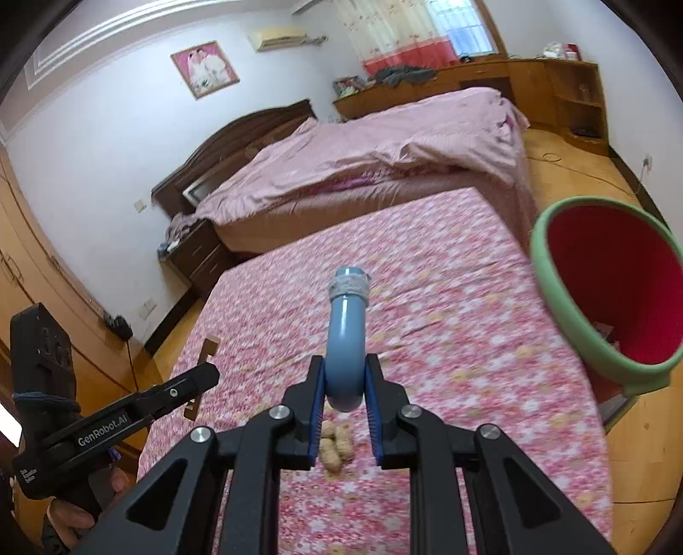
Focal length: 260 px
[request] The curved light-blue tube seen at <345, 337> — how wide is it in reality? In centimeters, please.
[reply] It measures about 1.7 cm.
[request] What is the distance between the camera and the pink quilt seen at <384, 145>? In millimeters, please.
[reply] Estimated at 853 mm.
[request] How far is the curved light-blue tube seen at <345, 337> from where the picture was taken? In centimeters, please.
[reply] I'd say 11.1 cm.
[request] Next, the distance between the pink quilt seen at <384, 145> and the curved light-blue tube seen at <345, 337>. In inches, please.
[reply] Somewhere around 37.7 in.
